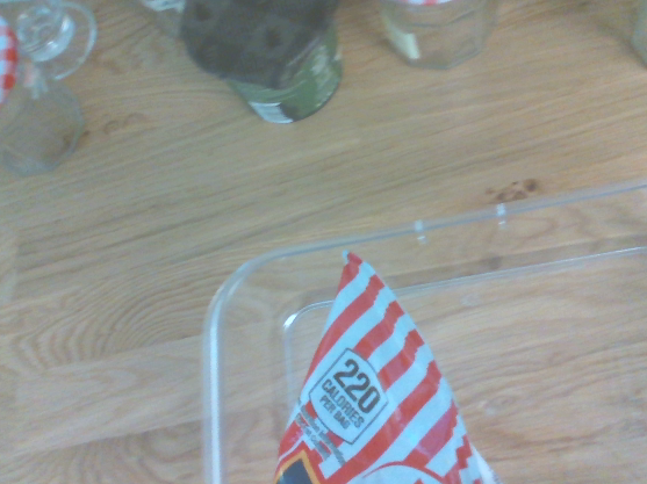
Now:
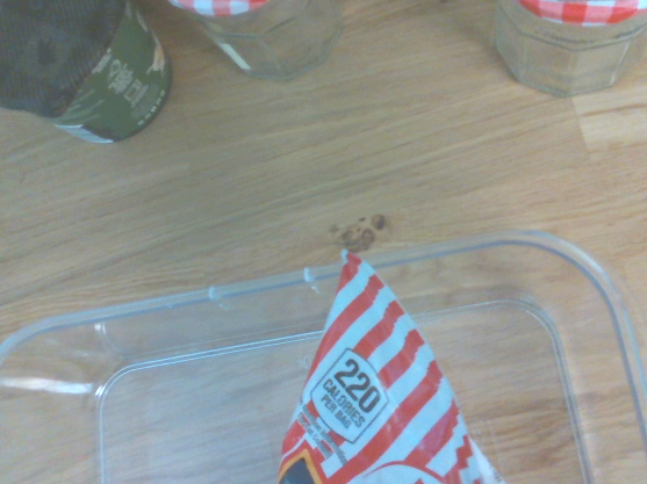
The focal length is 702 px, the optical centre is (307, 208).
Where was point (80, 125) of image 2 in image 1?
[277, 104]
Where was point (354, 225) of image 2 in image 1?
[508, 188]
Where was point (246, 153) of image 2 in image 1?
[410, 130]
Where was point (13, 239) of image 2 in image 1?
[204, 201]
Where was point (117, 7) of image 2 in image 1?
[331, 0]
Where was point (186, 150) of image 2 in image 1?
[356, 127]
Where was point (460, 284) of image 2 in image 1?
[608, 235]
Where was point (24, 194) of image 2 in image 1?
[213, 164]
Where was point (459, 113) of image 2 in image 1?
[599, 96]
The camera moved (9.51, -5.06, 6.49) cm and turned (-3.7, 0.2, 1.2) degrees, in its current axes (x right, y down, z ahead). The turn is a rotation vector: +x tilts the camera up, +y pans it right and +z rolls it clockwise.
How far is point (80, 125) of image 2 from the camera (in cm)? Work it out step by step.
Same point in image 1: (277, 104)
Lens distortion: small
Without the rotation = (277, 104) rotated by (3.7, -0.2, -1.2) degrees = (272, 58)
Parallax in x = 272 - 80 = 192 px
Pixels from centre = 272 - 307 = -35 px
Depth = (focal length · move right - pixels from centre · move ahead) / parallax = (702 · 9.51 - (-35) · 6.49) / 192 = (6676.02 - (-227.15)) / 192 = 6903.17 / 192 = 36.0 cm
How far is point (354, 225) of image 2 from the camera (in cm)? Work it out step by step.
Same point in image 1: (508, 188)
Lens distortion: small
Without the rotation = (508, 188) rotated by (3.7, -0.2, -1.2) degrees = (505, 138)
Parallax in x = 505 - 354 = 151 px
Pixels from centre = 505 - 307 = 198 px
Depth = (focal length · move right - pixels from centre · move ahead) / parallax = (702 · 9.51 - 198 · 6.49) / 151 = (6676.02 - 1285.02) / 151 = 5391 / 151 = 35.7 cm
